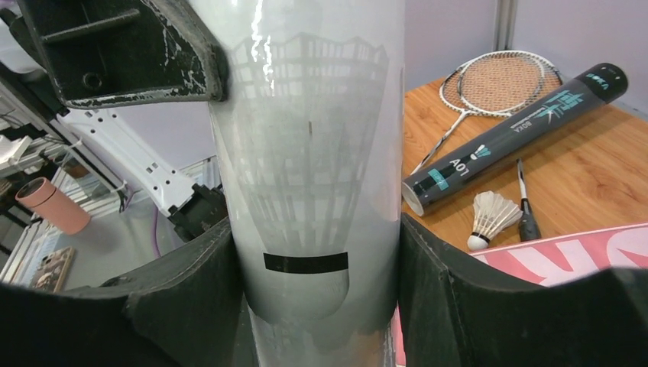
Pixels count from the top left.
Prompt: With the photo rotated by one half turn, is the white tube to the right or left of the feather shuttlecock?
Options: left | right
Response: right

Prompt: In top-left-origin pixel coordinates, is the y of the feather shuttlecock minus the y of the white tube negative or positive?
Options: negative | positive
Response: positive

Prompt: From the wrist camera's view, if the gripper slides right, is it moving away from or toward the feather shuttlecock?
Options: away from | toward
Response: toward

